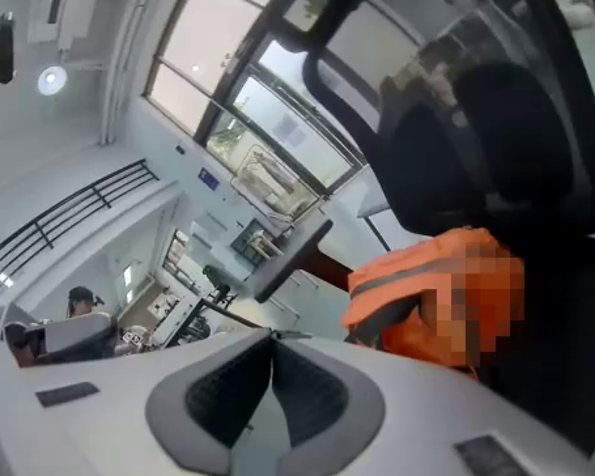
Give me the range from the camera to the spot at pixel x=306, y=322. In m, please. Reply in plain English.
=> Looks like 1.44 m.
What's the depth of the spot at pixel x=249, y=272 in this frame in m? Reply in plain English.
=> The camera is 4.10 m from the spot at pixel x=249, y=272.
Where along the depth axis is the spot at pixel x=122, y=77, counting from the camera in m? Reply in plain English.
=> That's 2.22 m.
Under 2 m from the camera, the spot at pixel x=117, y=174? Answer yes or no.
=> No
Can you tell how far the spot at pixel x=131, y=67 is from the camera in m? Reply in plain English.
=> 2.23 m from the camera.
